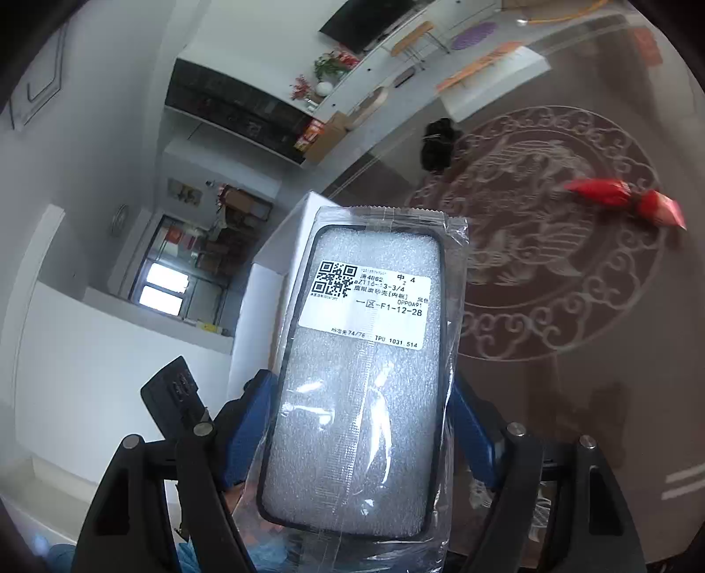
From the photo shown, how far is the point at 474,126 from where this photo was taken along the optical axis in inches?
12.47

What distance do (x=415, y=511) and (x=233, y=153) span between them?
15.956ft

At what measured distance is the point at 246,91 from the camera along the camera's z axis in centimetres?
231.0

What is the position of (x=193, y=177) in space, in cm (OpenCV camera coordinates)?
(-291.7, -222.9, 383.0)

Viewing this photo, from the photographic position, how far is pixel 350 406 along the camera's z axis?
103mm

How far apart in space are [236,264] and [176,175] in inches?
84.24

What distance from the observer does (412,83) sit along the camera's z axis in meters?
1.745

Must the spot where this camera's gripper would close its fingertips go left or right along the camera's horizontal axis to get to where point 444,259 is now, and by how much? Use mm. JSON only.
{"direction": "right", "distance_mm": 40}

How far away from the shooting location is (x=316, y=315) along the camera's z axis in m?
0.120

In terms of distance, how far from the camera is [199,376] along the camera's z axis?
73.43 inches

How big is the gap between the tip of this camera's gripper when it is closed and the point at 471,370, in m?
0.147

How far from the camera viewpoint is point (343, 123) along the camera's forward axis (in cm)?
250.1

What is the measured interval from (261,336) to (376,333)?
59.7 cm

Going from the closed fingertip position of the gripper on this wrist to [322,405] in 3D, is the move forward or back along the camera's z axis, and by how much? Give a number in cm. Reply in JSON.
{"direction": "back", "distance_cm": 2.4}

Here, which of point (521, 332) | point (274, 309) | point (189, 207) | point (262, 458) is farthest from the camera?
point (189, 207)

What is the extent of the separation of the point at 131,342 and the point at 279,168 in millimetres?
3707

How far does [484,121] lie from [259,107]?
3390 millimetres

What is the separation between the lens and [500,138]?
27.2 centimetres

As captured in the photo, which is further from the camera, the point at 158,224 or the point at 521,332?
the point at 158,224

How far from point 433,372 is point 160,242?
629.0cm

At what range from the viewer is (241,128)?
111.03 inches

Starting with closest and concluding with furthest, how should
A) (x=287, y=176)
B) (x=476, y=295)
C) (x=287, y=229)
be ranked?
1. (x=476, y=295)
2. (x=287, y=229)
3. (x=287, y=176)

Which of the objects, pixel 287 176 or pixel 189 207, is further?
pixel 189 207

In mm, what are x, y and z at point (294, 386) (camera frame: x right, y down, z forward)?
(-26, 36, 109)

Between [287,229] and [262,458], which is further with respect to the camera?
[287,229]

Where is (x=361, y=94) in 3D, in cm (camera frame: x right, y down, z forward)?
(5.7, -223.1, 229.2)

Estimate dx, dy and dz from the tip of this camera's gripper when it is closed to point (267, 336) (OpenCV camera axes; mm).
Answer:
(-228, 50, 530)
